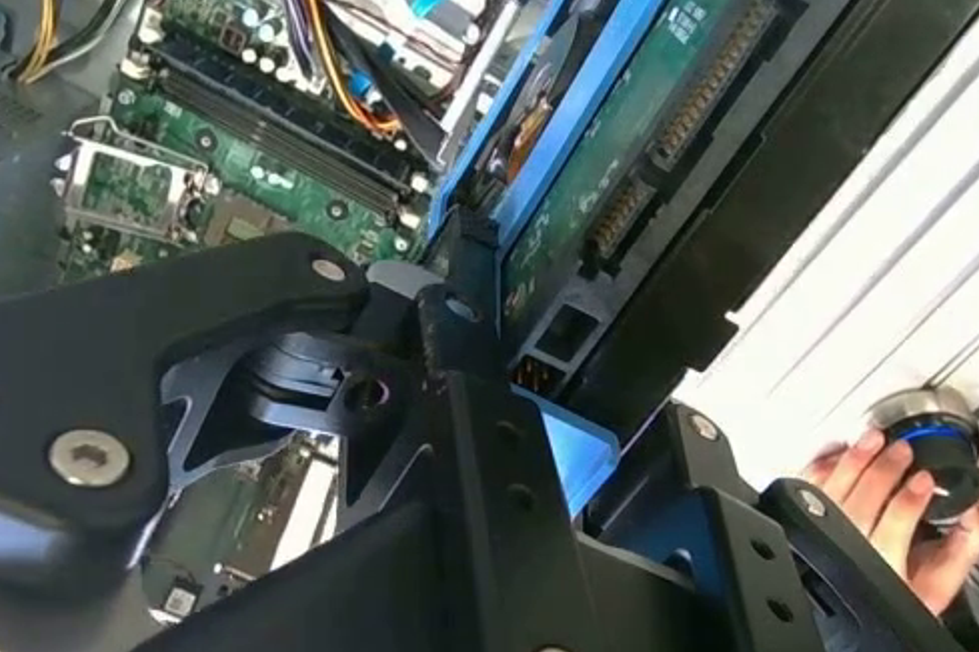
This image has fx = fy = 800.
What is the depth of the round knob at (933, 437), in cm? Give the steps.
Physical size ≈ 7.4 cm
Endpoints: (905, 391), (973, 504)
Size in pixels = sqrt((973 - 905)^2 + (504 - 391)^2) = 132 px
Depth = focal length * physical size / size in pixels = 800 * 7.4 / 132 = 44.8 cm
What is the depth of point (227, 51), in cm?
38.3
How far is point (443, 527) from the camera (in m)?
0.08
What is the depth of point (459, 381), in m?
0.10
